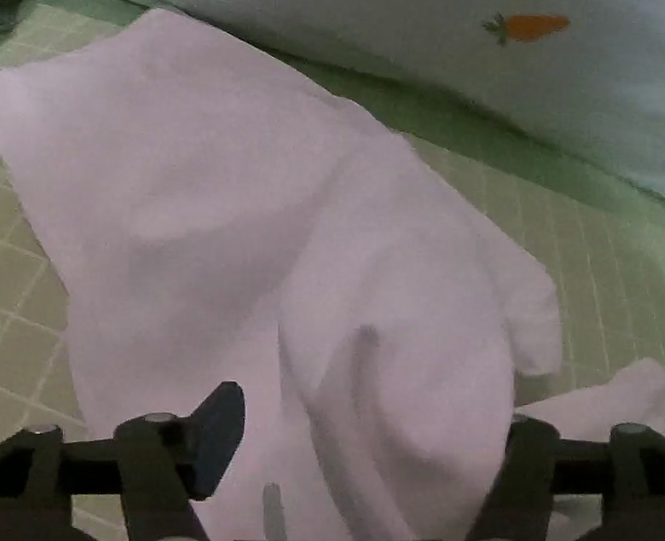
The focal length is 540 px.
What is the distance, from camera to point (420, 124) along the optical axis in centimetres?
53.4

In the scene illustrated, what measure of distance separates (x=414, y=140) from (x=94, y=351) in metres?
0.356

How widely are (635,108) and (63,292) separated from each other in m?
0.501

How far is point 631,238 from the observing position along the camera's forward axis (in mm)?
524

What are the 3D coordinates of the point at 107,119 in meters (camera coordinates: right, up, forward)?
(-0.191, 0.127, 0.424)

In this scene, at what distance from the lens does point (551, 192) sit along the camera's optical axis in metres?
0.530

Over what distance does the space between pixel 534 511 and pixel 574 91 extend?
46.6 centimetres

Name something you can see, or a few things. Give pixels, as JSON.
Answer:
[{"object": "white garment", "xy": [208, 190]}]

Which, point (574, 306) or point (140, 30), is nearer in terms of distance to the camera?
point (574, 306)

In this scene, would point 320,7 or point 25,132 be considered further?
point 320,7

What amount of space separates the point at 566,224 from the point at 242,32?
0.370 metres

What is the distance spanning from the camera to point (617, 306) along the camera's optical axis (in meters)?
0.447

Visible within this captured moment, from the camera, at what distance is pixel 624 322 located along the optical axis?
43.6 centimetres

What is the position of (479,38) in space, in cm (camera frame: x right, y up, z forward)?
(12.5, 19.7, 42.6)

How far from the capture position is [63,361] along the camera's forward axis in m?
0.286

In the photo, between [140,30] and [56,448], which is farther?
[140,30]

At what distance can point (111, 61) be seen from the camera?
477 mm

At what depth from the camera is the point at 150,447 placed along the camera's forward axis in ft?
0.303
